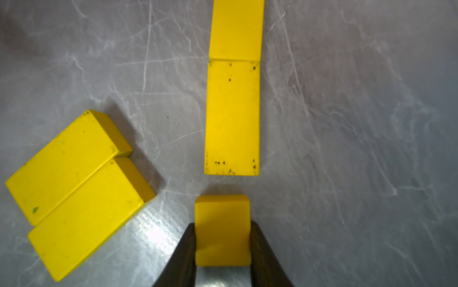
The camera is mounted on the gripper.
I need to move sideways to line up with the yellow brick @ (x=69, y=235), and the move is 9 cm to the left.
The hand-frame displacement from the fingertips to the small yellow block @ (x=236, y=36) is 1 cm to the right, 10 cm up and 5 cm forward.
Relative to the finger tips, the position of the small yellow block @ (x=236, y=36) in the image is higher.
